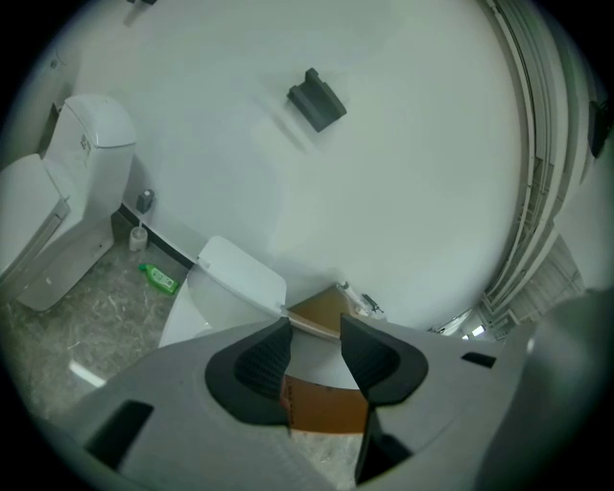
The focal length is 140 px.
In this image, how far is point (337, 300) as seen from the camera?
85.5 cm

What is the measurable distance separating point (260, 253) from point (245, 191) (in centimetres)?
33.3

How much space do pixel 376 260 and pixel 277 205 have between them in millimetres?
657

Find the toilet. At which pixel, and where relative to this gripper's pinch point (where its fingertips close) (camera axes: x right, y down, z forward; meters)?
(226, 288), offset (-0.301, 0.091, 0.337)

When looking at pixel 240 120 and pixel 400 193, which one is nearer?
pixel 240 120

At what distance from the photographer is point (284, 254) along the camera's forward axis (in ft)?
2.494

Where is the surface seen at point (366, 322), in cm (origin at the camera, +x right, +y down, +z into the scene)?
(3.5, 4.9, 8.4)

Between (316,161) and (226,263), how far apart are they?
51.0cm

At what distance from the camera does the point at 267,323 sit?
8.4cm

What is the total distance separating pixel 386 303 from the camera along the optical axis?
1.218m

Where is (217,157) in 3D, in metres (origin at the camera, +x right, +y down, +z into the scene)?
(-0.361, -0.339, 0.443)

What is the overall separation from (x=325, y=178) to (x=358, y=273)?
2.073 ft

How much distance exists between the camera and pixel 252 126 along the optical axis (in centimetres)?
39.8

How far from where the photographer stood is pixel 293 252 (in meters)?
0.758

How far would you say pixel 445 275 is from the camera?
1.098 metres

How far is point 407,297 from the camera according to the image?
121.9 cm

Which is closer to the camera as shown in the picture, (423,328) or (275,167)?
(275,167)
